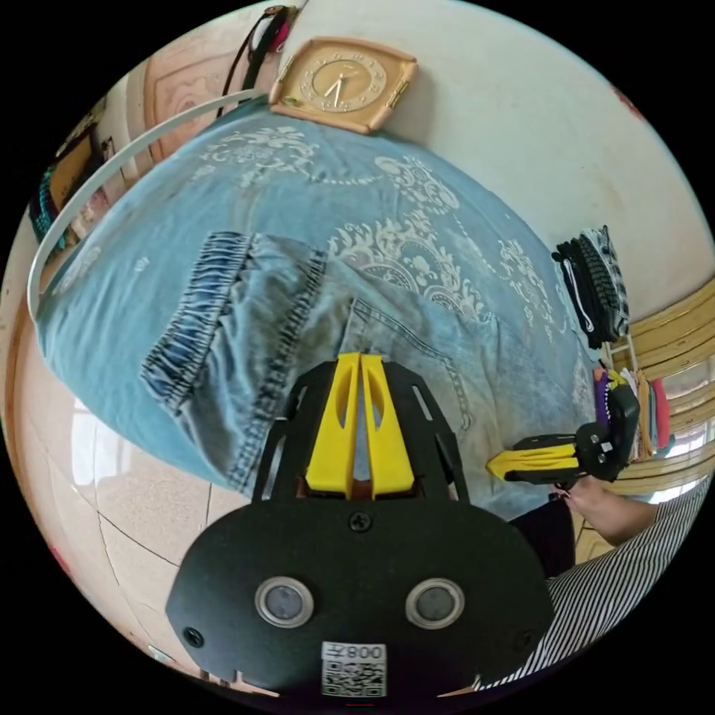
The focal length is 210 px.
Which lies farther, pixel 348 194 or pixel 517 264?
pixel 517 264

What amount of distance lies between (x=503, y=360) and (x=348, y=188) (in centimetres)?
49.6

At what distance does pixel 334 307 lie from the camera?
0.242 m

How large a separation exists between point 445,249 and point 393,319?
0.283m

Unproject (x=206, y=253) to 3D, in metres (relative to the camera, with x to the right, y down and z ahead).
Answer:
(-0.178, -0.129, 0.185)

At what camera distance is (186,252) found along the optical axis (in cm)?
23.3

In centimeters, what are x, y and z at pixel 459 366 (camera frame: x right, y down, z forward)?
(16.3, 0.2, 32.0)

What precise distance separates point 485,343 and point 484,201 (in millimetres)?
702

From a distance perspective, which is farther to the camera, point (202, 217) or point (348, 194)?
point (348, 194)

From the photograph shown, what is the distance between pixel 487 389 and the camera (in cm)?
31.8

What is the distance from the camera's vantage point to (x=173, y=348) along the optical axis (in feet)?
0.527

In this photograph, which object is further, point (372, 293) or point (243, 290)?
point (372, 293)

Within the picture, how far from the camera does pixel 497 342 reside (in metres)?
0.361

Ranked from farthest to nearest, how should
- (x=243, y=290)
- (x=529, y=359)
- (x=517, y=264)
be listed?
1. (x=517, y=264)
2. (x=529, y=359)
3. (x=243, y=290)

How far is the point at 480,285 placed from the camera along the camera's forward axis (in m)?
0.424

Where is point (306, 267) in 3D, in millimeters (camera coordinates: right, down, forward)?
(-63, -114, 228)

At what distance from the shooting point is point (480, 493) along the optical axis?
0.862 feet

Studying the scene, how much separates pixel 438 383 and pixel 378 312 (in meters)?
0.137

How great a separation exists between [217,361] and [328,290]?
149 mm

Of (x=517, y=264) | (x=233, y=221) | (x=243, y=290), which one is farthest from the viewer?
(x=517, y=264)

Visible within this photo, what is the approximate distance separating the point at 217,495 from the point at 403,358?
324mm

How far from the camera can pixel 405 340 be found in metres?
0.290

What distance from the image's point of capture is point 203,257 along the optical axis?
0.183m
